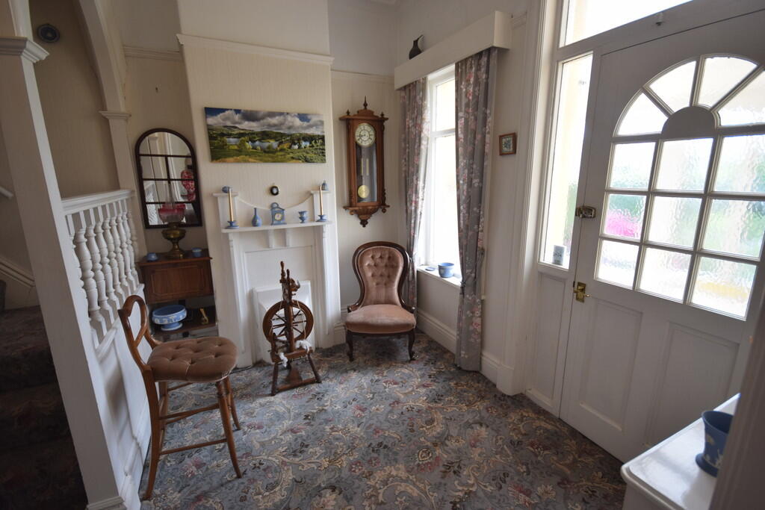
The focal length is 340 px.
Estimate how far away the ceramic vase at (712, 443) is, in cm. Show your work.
Endpoints: (719, 411), (703, 471)
Actual span ≈ 14.8 cm
Span in pixels = √((719 − 703)² + (471 − 411)²) = 62 px
Depth = focal length × actual span ÷ span in pixels = 340 × 14.8 ÷ 62 = 81.2 cm
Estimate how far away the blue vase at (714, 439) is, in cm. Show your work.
Endpoints: (719, 410), (703, 471)
Actual span ≈ 14.8 cm
Span in pixels = √((719 − 703)² + (471 − 410)²) = 63 px
Depth = focal length × actual span ÷ span in pixels = 340 × 14.8 ÷ 63 = 79.9 cm
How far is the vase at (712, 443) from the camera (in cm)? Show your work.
Endpoints: (719, 411), (703, 471)
Actual span ≈ 14.8 cm
Span in pixels = √((719 − 703)² + (471 − 411)²) = 62 px
Depth = focal length × actual span ÷ span in pixels = 340 × 14.8 ÷ 62 = 81.2 cm
